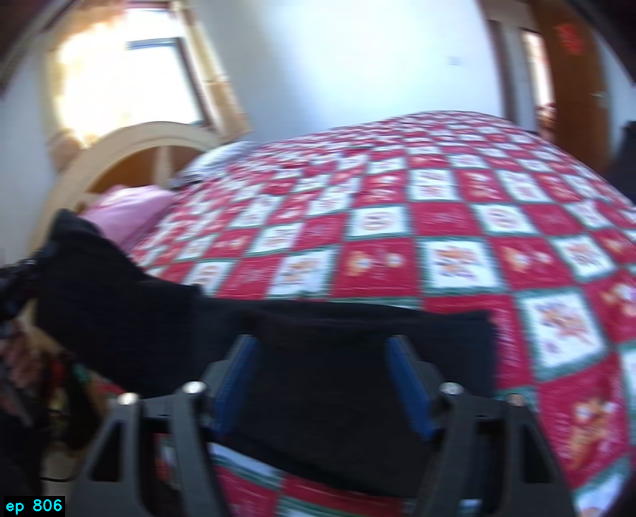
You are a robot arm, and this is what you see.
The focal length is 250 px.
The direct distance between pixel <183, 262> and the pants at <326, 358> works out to 0.372 m.
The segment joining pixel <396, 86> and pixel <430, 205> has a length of 2.093 m.
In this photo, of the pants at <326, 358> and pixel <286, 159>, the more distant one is pixel <286, 159>.
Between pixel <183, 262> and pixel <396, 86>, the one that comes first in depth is pixel <183, 262>.
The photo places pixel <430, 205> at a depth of 0.337 m.
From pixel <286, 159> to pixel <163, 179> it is 0.887 m.
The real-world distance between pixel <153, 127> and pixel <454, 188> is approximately 1.593 m.
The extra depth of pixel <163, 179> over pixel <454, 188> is 0.822 m.
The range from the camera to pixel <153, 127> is 1.024 m.
